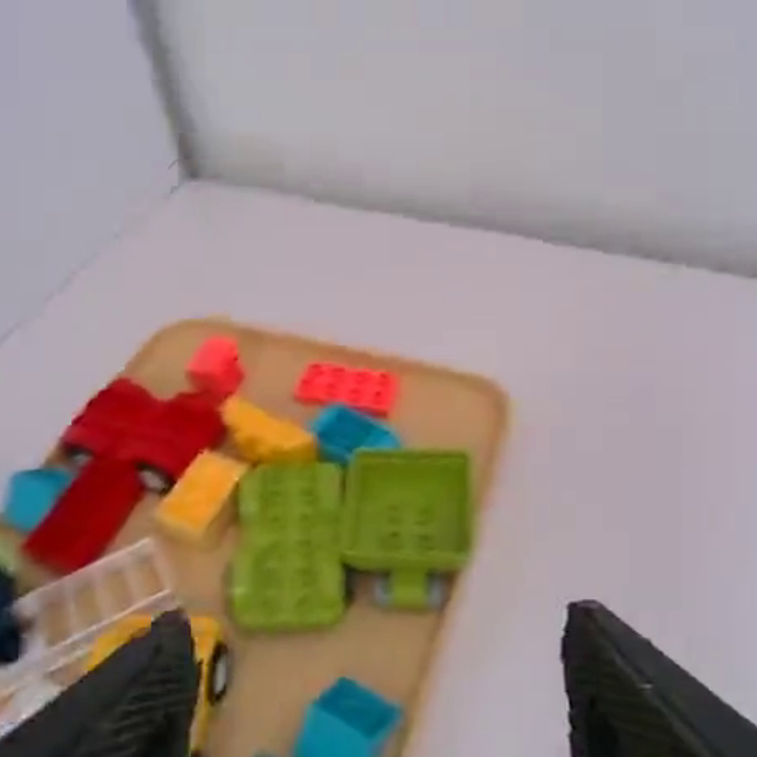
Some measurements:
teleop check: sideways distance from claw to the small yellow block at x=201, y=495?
0.10 meters left, roughly.
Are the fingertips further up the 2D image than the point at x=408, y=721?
Yes.
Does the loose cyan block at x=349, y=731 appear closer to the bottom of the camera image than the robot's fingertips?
Yes.
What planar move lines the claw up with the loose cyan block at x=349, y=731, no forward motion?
0.01 meters left and 0.17 meters down.
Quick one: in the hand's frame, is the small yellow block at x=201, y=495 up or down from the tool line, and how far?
Shift 0.13 meters down.
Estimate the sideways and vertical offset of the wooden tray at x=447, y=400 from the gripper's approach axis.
It's 0.05 meters right and 0.11 meters down in the gripper's frame.
